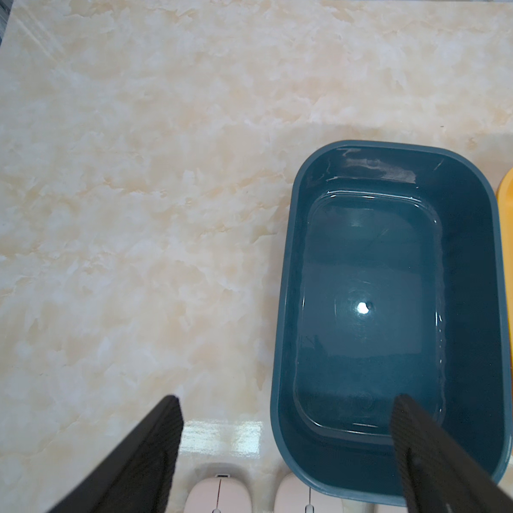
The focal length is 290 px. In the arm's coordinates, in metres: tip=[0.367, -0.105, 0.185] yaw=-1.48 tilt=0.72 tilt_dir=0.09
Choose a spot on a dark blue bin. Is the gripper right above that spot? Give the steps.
Dark blue bin: pixel (393, 323)
Going straight down, the gripper lands at: (289, 361)
Offset right in the image ≈ 0.096 m
Offset up in the image ≈ 0.030 m
Image right, in the arm's axes = (cos(yaw), sin(yaw)) = (cos(-1.48), sin(-1.48)) = (0.091, -0.996)
Image up, in the arm's axes = (-sin(yaw), cos(yaw)) = (0.996, 0.091)
Move = offset right × image right + offset up × image up = 0.096 × (0.091, -0.996) + 0.030 × (0.996, 0.091) = (0.039, -0.093) m
Goal = tip + move = (0.367, -0.105) + (0.039, -0.093) = (0.406, -0.198) m
Length of the move = √(0.039² + (-0.093)²) = 0.101 m
Lined up (within 0.02 m)? 0.101 ≥ 0.02, so no
